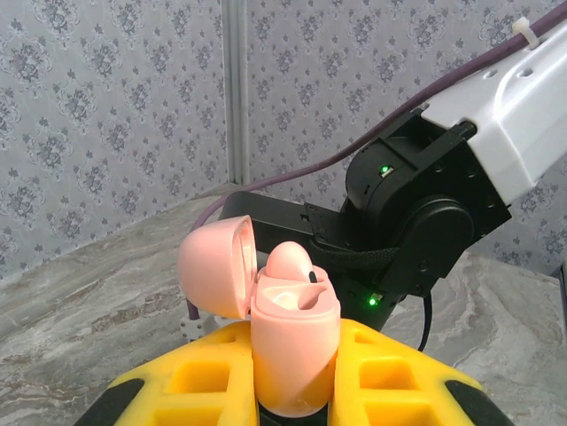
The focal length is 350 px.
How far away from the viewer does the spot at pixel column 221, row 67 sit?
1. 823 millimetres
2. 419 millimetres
1
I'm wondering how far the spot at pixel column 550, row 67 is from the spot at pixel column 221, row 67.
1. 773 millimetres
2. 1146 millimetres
1
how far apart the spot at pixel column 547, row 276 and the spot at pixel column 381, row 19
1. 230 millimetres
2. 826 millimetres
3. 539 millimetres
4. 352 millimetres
3
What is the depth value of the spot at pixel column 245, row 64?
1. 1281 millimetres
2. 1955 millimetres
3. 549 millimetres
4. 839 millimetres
4
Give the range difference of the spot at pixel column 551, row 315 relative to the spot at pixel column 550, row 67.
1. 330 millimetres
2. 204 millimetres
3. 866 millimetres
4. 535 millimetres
1
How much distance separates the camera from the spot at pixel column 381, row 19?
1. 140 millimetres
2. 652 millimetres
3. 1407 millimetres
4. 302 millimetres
2
